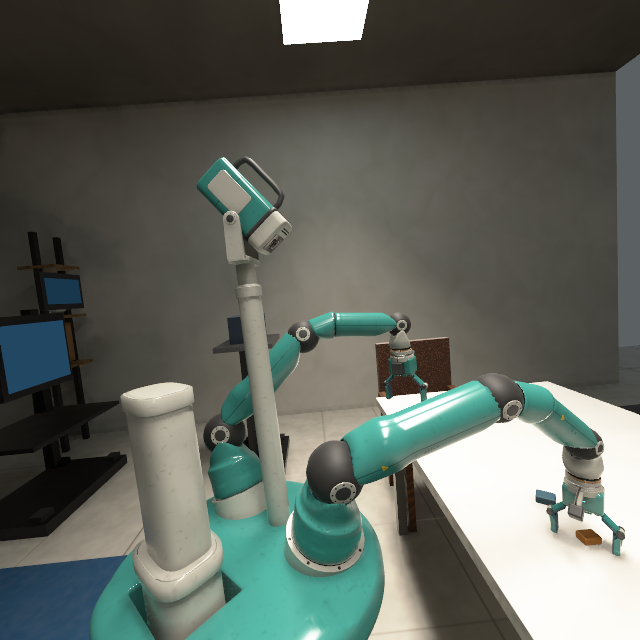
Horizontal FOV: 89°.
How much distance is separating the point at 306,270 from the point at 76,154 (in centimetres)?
275.3

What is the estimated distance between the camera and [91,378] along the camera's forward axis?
143.75 inches

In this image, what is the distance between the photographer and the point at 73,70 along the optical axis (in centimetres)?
288.7

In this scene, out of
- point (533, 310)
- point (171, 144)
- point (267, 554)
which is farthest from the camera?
point (533, 310)

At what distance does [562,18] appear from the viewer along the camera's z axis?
2776mm

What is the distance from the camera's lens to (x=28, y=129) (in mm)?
3423

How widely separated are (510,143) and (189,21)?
335.5 cm

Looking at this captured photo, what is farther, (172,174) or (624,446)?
(172,174)

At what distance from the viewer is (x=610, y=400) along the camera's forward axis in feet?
11.091

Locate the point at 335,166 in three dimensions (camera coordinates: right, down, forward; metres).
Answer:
(0.171, -1.698, 3.564)

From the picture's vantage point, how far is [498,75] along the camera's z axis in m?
3.480

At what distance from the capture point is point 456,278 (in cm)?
370.9

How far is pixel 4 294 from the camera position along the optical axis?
3.546 meters

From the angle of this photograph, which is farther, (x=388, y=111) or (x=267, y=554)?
(x=388, y=111)

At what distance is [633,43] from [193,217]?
476.2 centimetres

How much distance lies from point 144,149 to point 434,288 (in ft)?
11.632

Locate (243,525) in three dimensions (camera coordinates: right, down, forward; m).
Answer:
(-0.173, 0.466, 0.730)

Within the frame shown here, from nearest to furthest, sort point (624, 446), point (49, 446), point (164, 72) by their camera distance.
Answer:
point (624, 446) → point (49, 446) → point (164, 72)

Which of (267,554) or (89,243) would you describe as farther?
(89,243)

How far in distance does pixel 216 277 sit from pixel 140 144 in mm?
1620

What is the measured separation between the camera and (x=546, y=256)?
3.726 m

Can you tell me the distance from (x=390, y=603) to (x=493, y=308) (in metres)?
3.210

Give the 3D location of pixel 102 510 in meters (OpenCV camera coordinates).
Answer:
(-1.519, 1.331, 2.250)
